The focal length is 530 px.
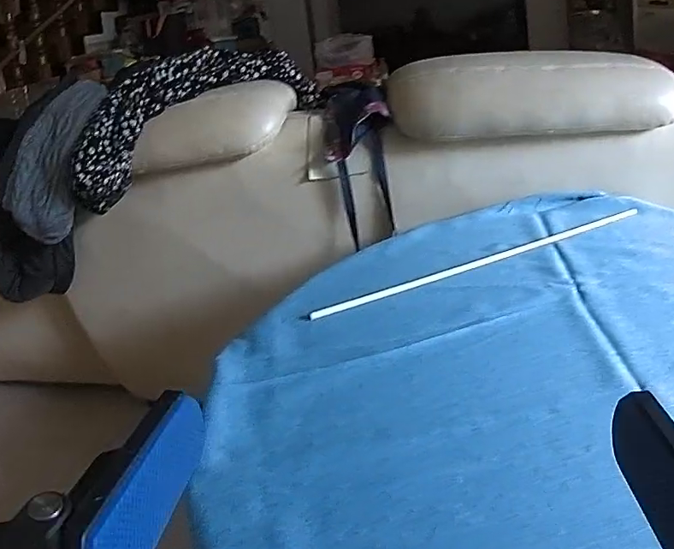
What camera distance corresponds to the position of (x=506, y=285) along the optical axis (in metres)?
0.637

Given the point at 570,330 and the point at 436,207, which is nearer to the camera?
the point at 570,330

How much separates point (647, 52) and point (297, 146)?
4.001 metres

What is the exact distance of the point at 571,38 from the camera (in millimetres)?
3994

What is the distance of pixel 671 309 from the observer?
20.63 inches

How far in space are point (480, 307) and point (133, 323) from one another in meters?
0.832

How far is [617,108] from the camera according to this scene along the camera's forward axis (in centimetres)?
73.3

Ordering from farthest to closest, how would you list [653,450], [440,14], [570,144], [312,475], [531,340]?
[440,14] > [570,144] > [531,340] > [312,475] > [653,450]

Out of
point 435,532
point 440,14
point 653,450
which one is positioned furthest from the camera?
point 440,14

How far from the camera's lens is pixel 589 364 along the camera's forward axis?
477 mm

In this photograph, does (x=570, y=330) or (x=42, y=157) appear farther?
(x=42, y=157)

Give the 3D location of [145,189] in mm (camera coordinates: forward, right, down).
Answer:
(943, -367, -156)

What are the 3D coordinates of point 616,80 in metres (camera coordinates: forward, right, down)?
(0.728, 0.452, -0.319)

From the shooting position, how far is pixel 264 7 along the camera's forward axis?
4.271 metres

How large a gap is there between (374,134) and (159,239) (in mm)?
465

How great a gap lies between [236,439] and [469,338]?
0.267m

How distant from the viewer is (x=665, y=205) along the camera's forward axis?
795 mm

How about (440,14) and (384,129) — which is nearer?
(384,129)

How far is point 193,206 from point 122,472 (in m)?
0.905

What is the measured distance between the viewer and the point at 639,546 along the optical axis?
290mm

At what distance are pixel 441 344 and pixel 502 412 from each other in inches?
4.83

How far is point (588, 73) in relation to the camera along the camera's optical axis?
739mm

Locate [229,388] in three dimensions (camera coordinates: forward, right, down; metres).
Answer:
(0.533, -0.114, 0.119)
